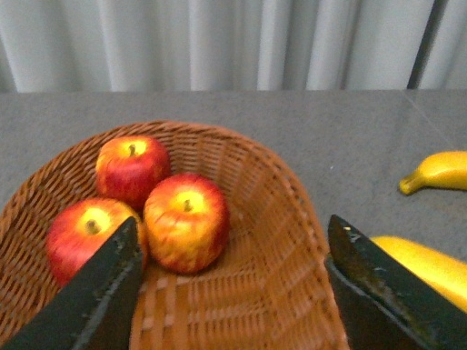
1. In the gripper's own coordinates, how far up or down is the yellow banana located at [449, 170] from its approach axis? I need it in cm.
The gripper should go 14 centimeters down.
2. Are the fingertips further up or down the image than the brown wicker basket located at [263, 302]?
The fingertips are further up in the image.
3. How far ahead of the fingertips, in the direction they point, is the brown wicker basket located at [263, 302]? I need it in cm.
About 10 centimeters along the axis.
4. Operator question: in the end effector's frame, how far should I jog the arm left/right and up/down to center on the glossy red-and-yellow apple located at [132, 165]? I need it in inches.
It's 2 inches left and 4 inches down.
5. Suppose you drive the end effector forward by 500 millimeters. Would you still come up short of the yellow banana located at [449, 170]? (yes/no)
no
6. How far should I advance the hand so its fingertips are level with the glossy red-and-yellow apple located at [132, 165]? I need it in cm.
That'd be 17 centimeters.
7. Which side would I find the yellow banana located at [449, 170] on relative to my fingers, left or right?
Hmm, right.
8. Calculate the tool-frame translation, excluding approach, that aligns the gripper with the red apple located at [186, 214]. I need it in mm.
You'd move 13 millimeters left and 105 millimeters down.
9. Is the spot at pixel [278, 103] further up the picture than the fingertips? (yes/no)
Yes.
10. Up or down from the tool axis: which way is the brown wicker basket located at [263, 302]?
Shift down.
